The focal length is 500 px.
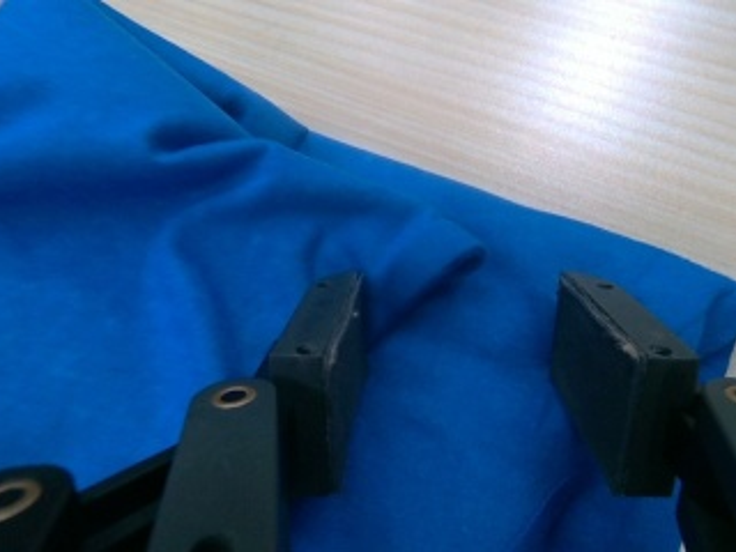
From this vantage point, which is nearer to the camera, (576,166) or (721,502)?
(721,502)

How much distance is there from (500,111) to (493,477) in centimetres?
11.5

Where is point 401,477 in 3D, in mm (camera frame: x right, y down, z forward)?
(6, 37, 91)

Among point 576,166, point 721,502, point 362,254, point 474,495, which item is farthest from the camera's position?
point 576,166

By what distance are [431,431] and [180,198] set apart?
9.4cm

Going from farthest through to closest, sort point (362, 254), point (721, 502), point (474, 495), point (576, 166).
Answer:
point (576, 166), point (362, 254), point (474, 495), point (721, 502)

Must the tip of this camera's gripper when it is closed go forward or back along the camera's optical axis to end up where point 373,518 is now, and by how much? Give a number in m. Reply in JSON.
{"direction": "back", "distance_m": 0.023}

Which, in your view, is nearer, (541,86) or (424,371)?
(424,371)

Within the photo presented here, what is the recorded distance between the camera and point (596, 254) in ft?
0.37

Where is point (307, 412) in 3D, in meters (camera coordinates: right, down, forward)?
(-0.008, 0.019, 0.072)

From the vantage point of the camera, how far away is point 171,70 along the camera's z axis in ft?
0.55

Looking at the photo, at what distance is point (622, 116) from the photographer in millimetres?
151

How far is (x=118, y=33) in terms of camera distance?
0.18 m

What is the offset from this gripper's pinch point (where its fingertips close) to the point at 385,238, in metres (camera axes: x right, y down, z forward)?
(-0.015, -0.016, 0.012)

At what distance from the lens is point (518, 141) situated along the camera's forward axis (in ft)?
0.50

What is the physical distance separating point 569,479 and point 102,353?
10.2 cm

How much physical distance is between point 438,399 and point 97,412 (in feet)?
0.23

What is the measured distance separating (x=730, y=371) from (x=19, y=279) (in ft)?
0.55

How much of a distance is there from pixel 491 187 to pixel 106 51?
0.14 metres

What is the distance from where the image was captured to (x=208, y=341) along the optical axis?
0.11 meters

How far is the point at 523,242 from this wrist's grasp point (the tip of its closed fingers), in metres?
0.02

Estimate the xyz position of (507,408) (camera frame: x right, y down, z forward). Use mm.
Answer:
(27, 26, 95)

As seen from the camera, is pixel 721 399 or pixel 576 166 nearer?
pixel 721 399

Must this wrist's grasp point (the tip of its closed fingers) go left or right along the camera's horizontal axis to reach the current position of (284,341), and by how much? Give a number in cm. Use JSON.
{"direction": "left", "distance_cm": 3.2}

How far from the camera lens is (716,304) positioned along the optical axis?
0.308ft

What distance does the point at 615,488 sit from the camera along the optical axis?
70 mm

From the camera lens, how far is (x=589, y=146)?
0.15 meters
